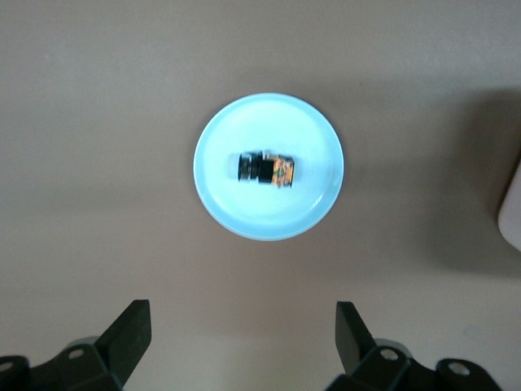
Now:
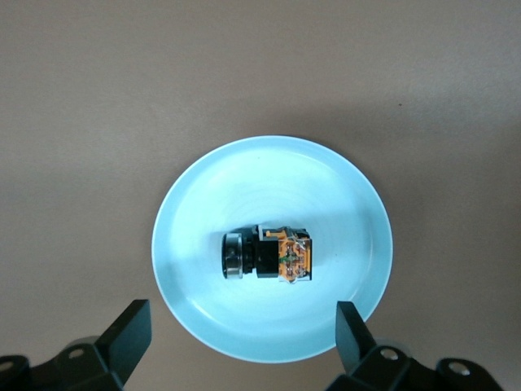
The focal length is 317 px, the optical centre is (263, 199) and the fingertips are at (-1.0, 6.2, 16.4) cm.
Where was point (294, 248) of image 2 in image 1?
[283, 166]
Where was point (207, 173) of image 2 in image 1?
[234, 113]
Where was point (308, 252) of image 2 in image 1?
[291, 170]
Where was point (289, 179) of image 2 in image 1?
[285, 123]
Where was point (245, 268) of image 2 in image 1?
[252, 175]
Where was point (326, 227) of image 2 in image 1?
[304, 157]
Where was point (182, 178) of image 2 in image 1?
[218, 115]
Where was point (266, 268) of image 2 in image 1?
[265, 176]
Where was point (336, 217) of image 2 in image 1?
[311, 152]
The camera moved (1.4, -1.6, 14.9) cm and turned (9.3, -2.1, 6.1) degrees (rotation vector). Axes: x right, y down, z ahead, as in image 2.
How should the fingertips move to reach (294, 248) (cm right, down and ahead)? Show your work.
In image 1: (283, 166)
Lens distortion: small
Without the rotation = (283, 166) rotated by (-9.3, 2.1, -6.1) degrees = (294, 215)
Disparity in y = 215 - 248 = -33 px
Pixels from centre = 215 - 199 = 16 px
Depth = (focal length · move down - pixels from centre · move ahead) / disparity = (317 · (-1.6) - 16 · 14.9) / (-33) = (-507.2 - 238.4) / (-33) = -745.6 / (-33) = 22.6 cm
Right of the camera = (x - centre x) · depth / focal length = (294 - 263) · 22.6 / 317 = 2.2 cm
Down from the camera = (y - centre y) · depth / focal length = (248 - 199) · 22.6 / 317 = 3.5 cm
From the fingertips = (right, down, depth) - fingertips = (2.2, 3.5, 22.6) - (-1.0, 6.2, 16.4) = (3.2, -2.7, 6.2) cm
Would closing now pinch that exact spot? no
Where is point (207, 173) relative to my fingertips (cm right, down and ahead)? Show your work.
In image 1: (234, 113)
Lens distortion: small
Without the rotation = (234, 113) rotated by (-9.3, 2.1, -6.1) degrees = (240, 169)
Disparity in x = 240 - 207 = 33 px
Pixels from centre = 240 - 263 = -23 px
Depth = (focal length · move right - pixels from centre · move ahead) / disparity = (317 · 1.4 - (-23) · 14.9) / 33 = (443.8 - (-342.7)) / 33 = 786.5 / 33 = 23.8 cm
Right of the camera = (x - centre x) · depth / focal length = (207 - 263) · 23.8 / 317 = -4.2 cm
Down from the camera = (y - centre y) · depth / focal length = (173 - 199) · 23.8 / 317 = -2.0 cm
From the fingertips = (right, down, depth) - fingertips = (-4.2, -2.0, 23.8) - (-1.0, 6.2, 16.4) = (-3.2, -8.2, 7.4) cm
Would closing now pinch that exact spot? no
